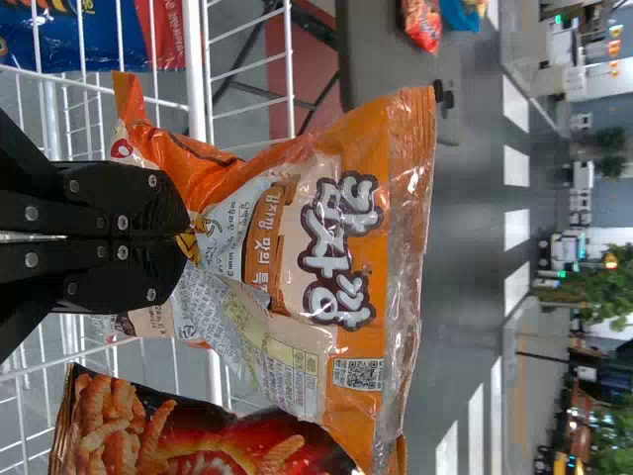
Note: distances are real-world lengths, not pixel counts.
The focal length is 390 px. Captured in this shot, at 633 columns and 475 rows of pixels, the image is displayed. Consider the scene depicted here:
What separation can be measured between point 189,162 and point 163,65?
0.157m

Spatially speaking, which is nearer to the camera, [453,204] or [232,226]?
[232,226]

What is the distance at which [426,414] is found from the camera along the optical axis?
325.4 cm

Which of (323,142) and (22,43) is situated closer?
(323,142)

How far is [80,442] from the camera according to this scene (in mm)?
206

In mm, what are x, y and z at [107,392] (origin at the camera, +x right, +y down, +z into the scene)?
(-128, 95, 232)

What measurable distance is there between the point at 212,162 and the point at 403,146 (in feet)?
0.326

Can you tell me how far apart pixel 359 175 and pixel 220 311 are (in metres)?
0.091

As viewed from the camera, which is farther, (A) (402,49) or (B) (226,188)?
(A) (402,49)

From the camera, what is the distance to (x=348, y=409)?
0.464 ft

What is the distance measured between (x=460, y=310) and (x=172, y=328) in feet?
13.010

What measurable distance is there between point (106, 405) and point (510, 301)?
5925 mm

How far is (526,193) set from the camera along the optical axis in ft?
19.912

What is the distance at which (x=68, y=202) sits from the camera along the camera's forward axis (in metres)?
0.124

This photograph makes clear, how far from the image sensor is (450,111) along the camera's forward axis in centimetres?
128.8

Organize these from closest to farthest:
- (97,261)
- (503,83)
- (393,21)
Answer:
1. (97,261)
2. (393,21)
3. (503,83)

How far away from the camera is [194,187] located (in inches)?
7.51

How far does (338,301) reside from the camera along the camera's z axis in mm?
136

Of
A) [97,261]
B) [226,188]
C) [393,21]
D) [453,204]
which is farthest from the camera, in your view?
[453,204]

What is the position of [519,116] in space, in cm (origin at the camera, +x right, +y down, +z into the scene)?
(291.0, -174.6, 566.6)

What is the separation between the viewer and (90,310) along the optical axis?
12.8cm

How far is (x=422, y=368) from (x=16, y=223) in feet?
11.136

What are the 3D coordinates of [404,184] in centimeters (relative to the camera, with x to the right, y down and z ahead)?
(3.0, -1.8, 14.2)
